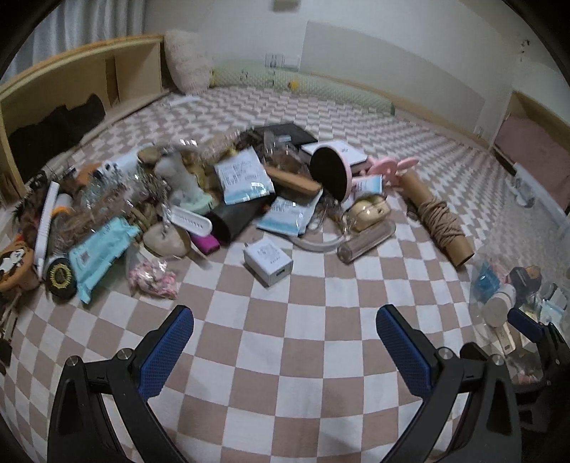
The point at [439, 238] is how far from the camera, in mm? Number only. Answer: 295
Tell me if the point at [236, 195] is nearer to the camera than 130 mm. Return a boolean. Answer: false
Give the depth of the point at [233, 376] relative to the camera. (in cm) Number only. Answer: 16.2
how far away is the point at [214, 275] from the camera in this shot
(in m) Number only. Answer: 0.236
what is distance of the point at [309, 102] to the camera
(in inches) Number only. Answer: 28.6
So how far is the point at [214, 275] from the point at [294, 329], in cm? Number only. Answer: 10.6
